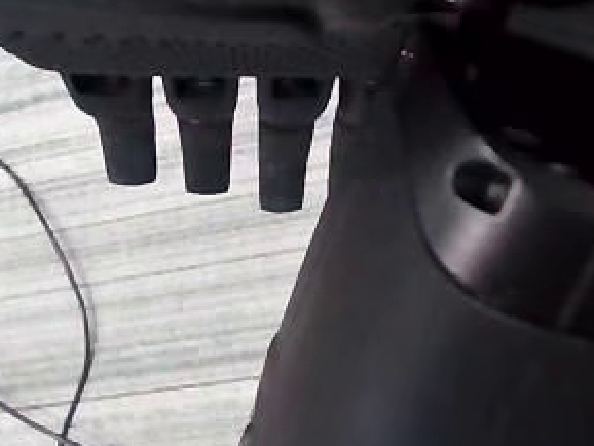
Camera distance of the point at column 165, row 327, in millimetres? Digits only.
678

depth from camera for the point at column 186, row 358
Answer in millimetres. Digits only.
671

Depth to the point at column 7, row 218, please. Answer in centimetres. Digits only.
72.4

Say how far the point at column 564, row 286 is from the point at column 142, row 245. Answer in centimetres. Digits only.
66.3

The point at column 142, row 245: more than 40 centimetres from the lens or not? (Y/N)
Y

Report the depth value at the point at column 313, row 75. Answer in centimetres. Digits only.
7.3

